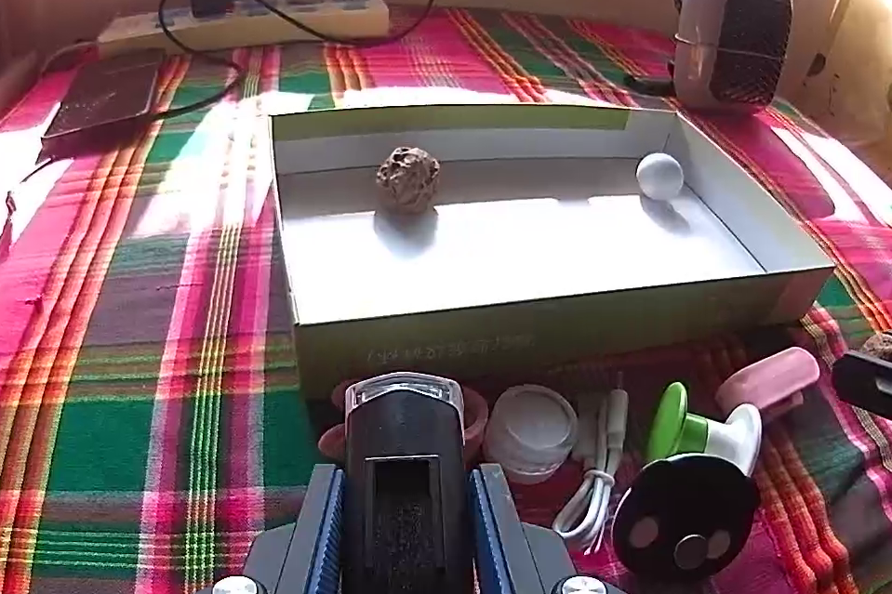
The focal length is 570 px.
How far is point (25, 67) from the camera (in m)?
0.435
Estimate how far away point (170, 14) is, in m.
0.427
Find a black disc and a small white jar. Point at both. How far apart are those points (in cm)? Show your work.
Black disc: pixel (685, 528), depth ≈ 14.5 cm
Small white jar: pixel (531, 430), depth ≈ 16.5 cm
Offset in the image plane ≈ 5.1 cm
Depth offset = 16.5 - 14.5 = 2.0 cm
Straight-line distance = √(offset in the image plane² + depth offset²) = √(5.1² + 2.0²) = 5.5 cm
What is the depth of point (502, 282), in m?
0.235
